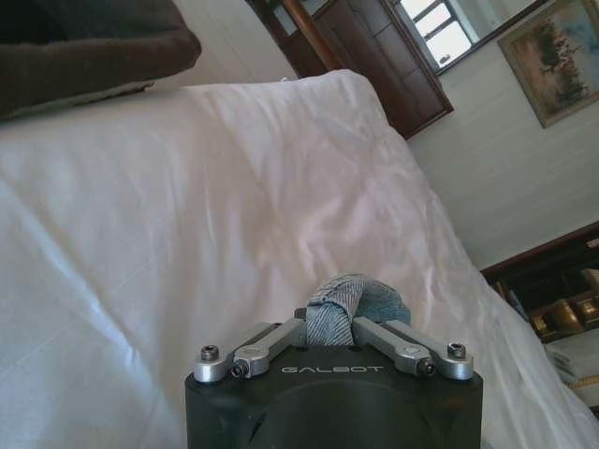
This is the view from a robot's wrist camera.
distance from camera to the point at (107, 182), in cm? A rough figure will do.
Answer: 19 centimeters
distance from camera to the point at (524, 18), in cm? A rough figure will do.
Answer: 266 centimeters
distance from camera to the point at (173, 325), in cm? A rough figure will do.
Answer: 20 centimeters
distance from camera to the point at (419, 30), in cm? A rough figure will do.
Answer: 283 centimeters
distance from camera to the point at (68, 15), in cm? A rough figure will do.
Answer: 31 centimeters
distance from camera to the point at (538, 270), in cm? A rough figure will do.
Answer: 323 centimeters
